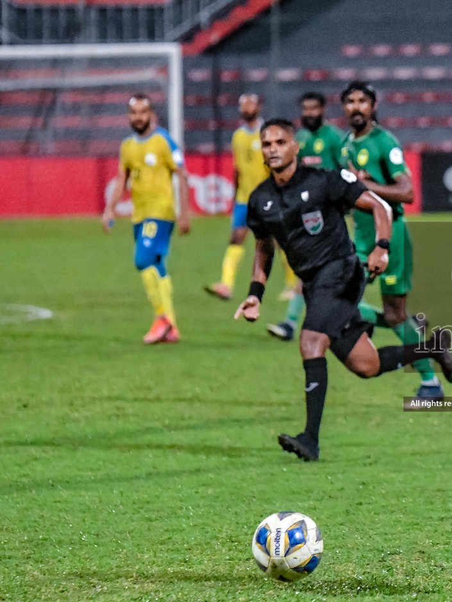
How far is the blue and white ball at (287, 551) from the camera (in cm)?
1011.7
